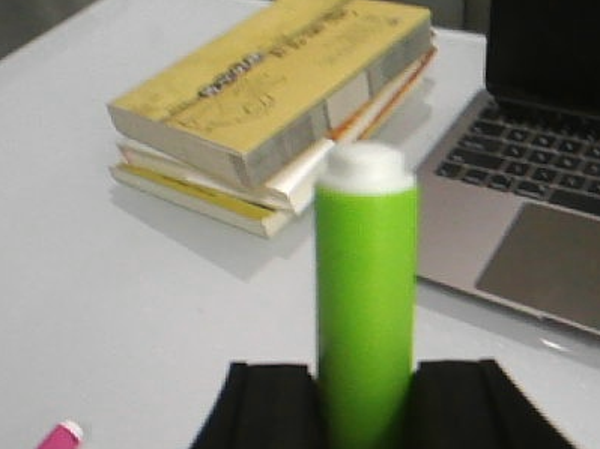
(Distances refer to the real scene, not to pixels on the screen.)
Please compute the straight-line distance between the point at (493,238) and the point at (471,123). 5.1 inches.
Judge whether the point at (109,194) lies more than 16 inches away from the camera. Yes.
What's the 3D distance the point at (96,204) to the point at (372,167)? 19.6 inches.
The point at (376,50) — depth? 21.0 inches.
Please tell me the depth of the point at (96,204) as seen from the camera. 22.3 inches.
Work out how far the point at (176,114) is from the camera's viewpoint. 20.3 inches.
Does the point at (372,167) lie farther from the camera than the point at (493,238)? No.
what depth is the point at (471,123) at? 21.7 inches.
